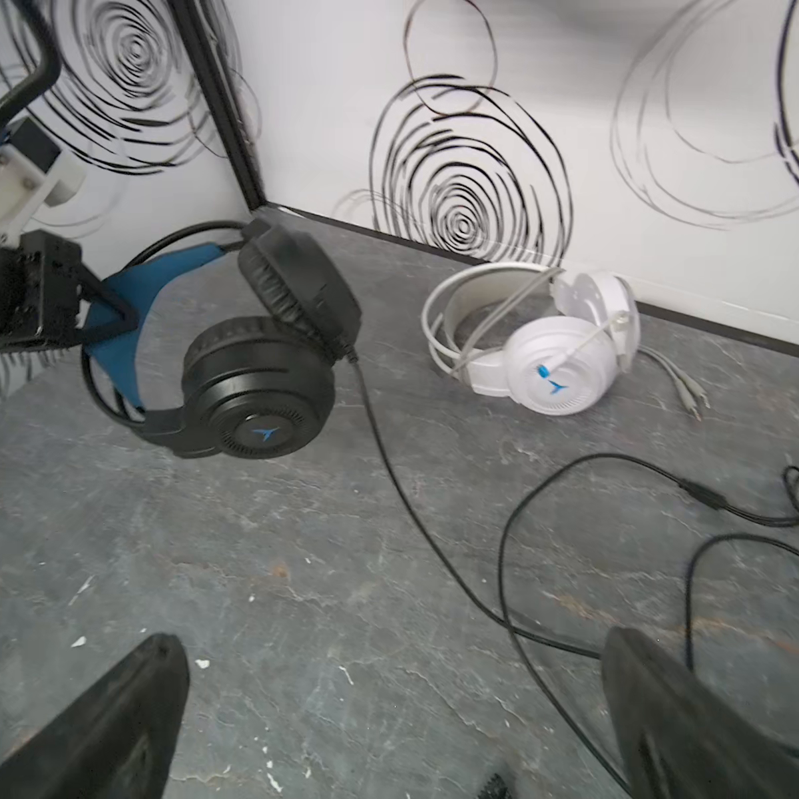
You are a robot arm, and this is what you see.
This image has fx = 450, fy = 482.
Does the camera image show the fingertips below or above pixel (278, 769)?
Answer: above
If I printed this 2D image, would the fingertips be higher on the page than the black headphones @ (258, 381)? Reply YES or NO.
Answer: NO
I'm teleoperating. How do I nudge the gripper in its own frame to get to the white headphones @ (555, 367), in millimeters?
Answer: 144mm right, 64mm down, 290mm forward
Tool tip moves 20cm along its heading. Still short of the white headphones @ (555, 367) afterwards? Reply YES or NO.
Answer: YES
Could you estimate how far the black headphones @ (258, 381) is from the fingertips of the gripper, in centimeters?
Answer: roughly 19.3cm
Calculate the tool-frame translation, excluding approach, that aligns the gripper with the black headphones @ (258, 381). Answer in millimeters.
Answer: 76mm left, 22mm down
